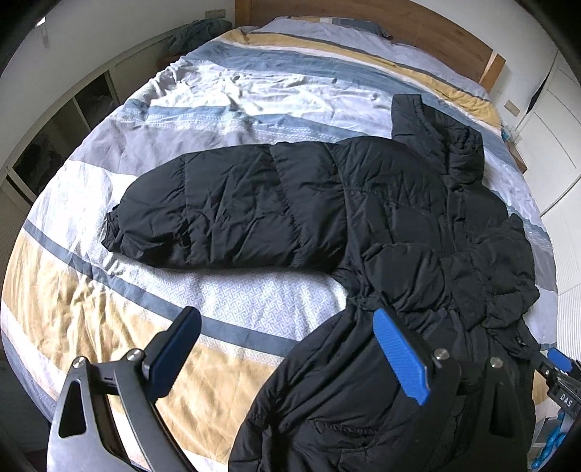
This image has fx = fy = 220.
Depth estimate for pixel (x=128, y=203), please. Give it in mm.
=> Pixel (x=128, y=203) sits 258 millimetres from the camera.
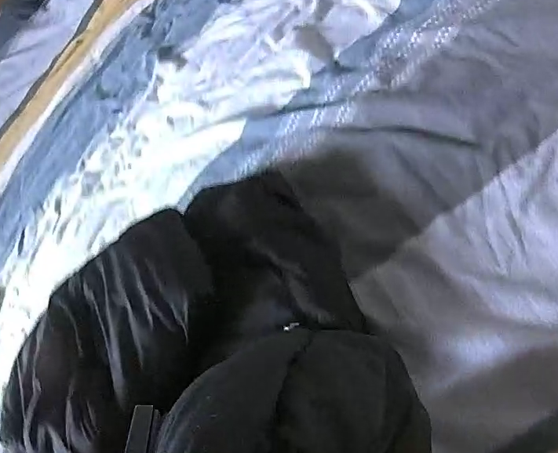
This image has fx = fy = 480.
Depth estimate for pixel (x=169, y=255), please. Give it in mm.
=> Pixel (x=169, y=255) sits 408 millimetres from the camera.
